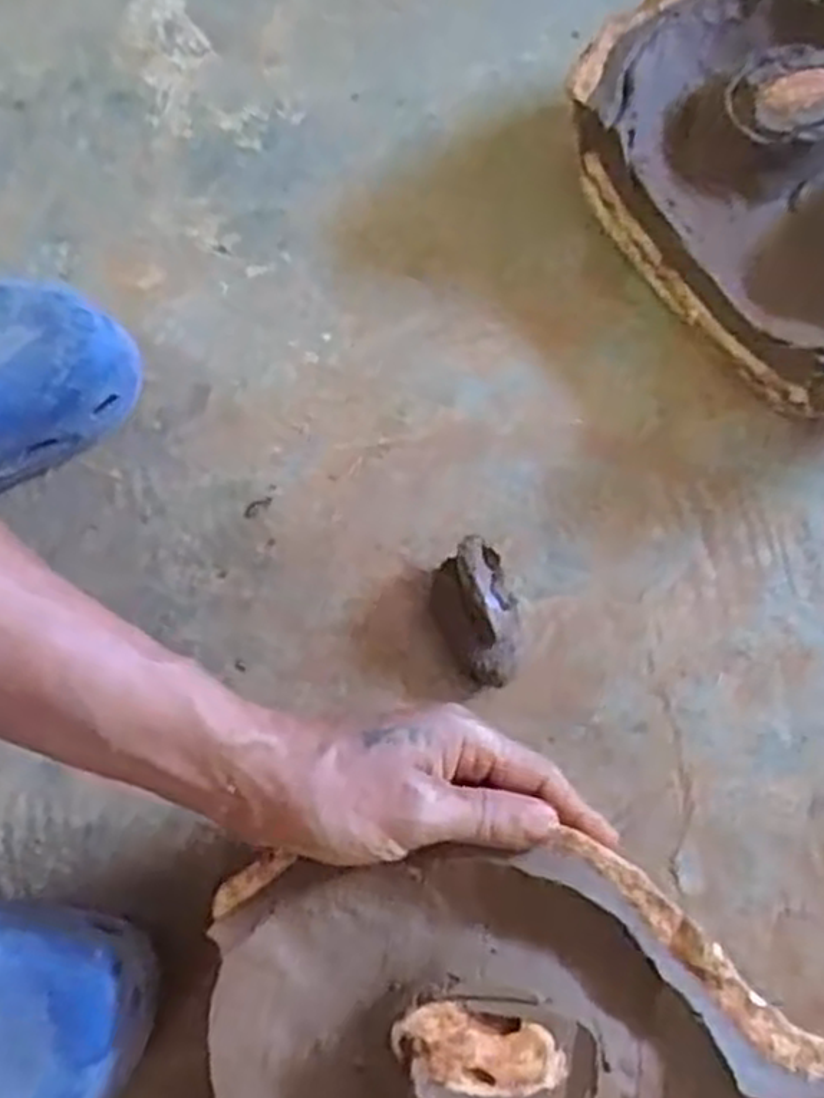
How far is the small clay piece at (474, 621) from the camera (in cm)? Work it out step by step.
Edge pixels: (451, 554), (507, 684)
Physical span ~ 7.1 cm
Span in pixels = sqrt((507 - 451)**2 + (684 - 554)**2) = 142 px
Focal length ~ 970 px
Distance = focal length * physical span / span in pixels = 970 * 7.1 / 142 = 48.5 cm
